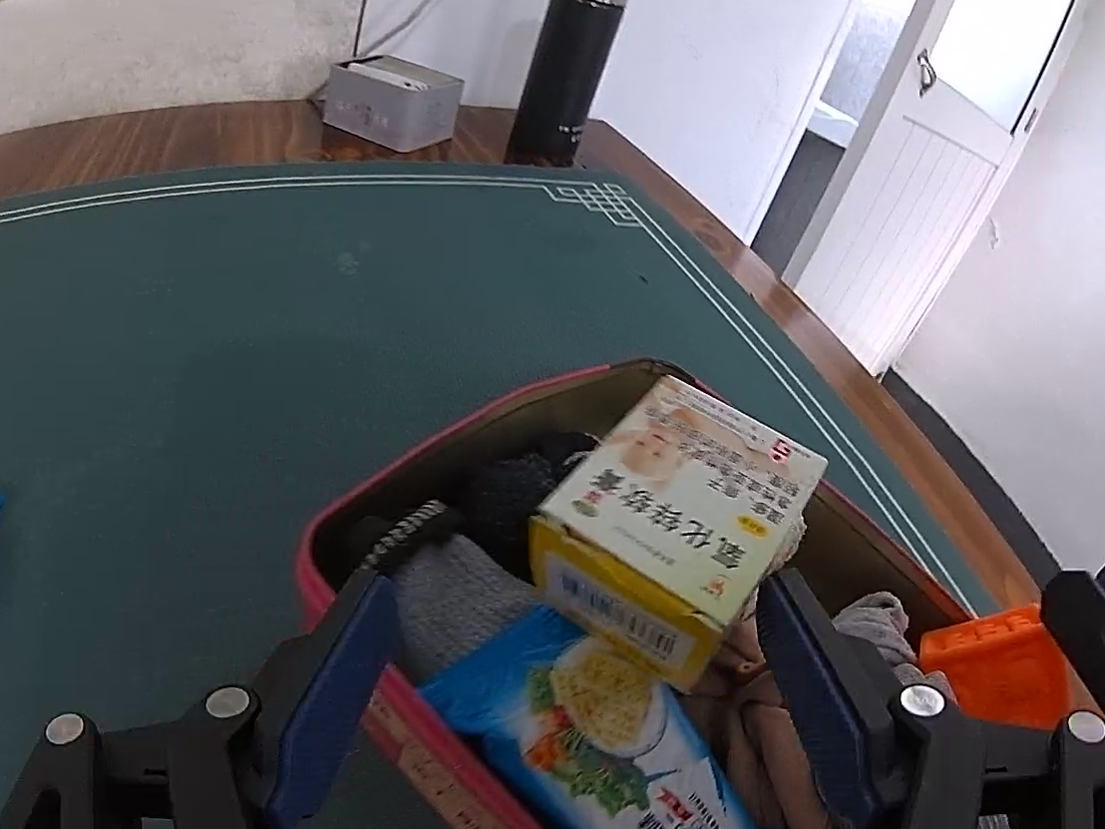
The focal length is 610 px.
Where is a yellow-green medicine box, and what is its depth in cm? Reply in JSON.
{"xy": [672, 512], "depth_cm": 12.5}
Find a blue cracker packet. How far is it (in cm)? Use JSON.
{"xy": [617, 761], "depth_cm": 12.5}
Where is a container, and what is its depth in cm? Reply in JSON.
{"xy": [468, 791], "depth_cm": 13.0}
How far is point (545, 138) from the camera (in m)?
0.543
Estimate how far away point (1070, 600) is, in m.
0.118
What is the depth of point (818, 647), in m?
0.086
